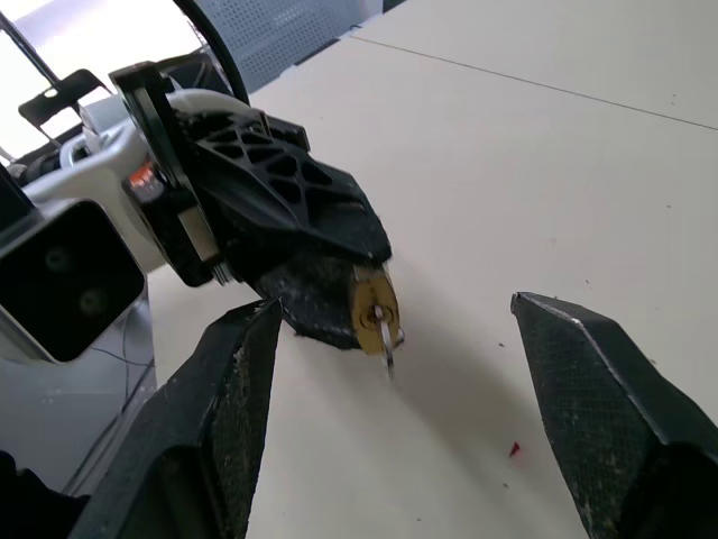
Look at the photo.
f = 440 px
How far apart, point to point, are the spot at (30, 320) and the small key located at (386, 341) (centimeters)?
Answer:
About 9.5 cm.
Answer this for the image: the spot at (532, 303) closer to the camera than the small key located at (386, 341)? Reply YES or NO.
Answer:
YES.
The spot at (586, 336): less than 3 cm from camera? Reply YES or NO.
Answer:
NO.
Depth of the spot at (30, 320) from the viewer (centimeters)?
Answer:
About 11.6 cm.
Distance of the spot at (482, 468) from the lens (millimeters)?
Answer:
About 183 mm.
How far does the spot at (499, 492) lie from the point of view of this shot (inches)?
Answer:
About 6.9 in.
